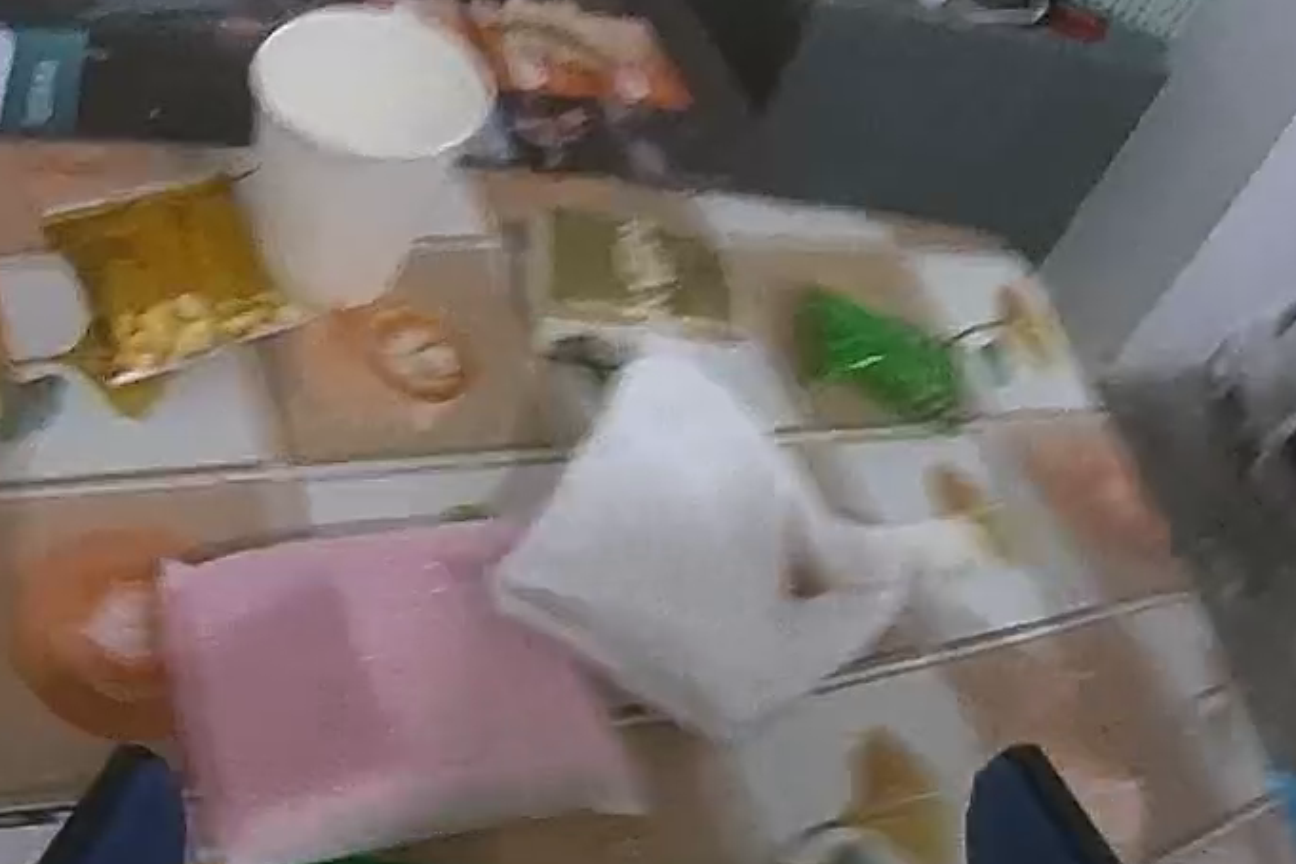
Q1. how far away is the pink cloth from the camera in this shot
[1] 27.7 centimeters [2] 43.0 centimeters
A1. 1

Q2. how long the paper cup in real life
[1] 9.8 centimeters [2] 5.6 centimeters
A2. 1

